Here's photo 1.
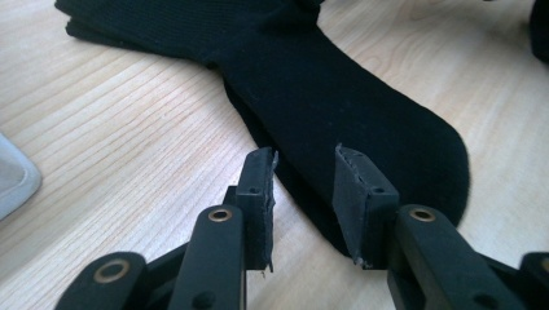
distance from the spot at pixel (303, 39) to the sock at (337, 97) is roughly 2.0 inches
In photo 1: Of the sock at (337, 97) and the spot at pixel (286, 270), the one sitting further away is the sock at (337, 97).
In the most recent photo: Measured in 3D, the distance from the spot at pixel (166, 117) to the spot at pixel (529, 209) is 7.7 inches.
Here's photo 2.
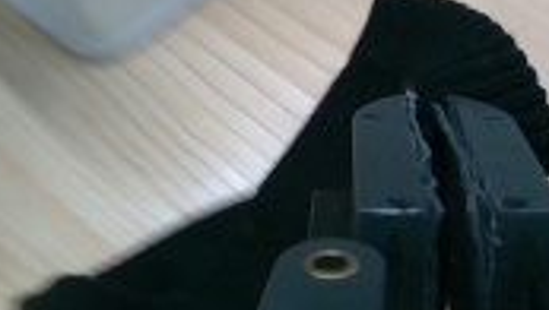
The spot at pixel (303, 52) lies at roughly 9.1 inches from the camera.
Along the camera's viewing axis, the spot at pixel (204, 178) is 8.2 inches out.
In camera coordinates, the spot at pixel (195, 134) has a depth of 8.6 inches.
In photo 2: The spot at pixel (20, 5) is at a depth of 10.3 inches.
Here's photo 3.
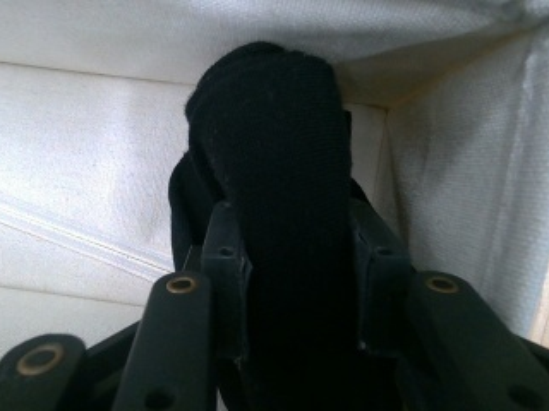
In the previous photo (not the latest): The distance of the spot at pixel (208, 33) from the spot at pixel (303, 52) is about 1.4 inches.
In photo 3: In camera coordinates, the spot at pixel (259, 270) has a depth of 3.3 inches.
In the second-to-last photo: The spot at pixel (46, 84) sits 9.7 inches from the camera.
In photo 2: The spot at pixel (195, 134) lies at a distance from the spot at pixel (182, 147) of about 0.2 inches.
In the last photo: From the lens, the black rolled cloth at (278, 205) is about 3.3 inches away.
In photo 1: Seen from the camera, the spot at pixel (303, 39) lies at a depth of 7.2 inches.
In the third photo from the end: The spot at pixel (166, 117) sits 6.1 inches from the camera.
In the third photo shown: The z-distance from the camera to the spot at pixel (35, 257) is 6.3 inches.
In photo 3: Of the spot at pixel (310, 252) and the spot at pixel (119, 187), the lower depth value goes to the spot at pixel (310, 252).
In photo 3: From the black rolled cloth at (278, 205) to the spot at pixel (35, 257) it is 5.3 inches.
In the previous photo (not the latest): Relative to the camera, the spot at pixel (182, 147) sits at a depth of 8.5 inches.
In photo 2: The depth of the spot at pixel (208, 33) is 9.6 inches.
